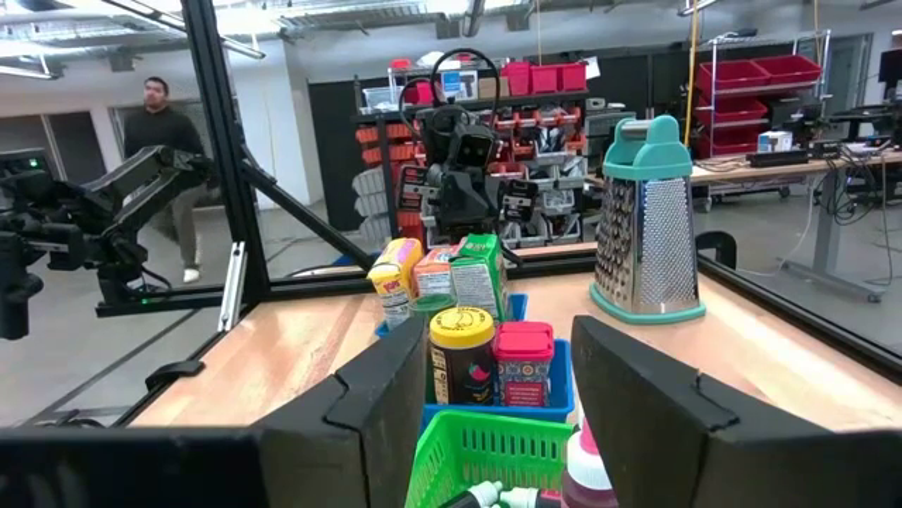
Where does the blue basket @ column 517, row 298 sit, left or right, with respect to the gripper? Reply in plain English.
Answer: Compared with the jaws, the blue basket @ column 517, row 298 is off to the right.
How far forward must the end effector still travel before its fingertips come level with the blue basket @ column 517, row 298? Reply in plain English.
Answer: Depth-wise, along the approach, the blue basket @ column 517, row 298 lies in front of the fingers by 392 mm.
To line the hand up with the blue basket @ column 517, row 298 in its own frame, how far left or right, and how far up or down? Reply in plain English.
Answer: To center the blue basket @ column 517, row 298 on the tool axis, the gripper moves 64 mm right and 176 mm down.
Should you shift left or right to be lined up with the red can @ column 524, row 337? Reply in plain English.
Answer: Measured against the claw, the red can @ column 524, row 337 lies right.
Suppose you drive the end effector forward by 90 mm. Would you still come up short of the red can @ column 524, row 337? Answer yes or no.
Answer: yes
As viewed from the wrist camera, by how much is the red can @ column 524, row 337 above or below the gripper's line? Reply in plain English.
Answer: In the eye-in-hand camera, the up/down gap between the gripper's aim and the red can @ column 524, row 337 is 131 mm down.
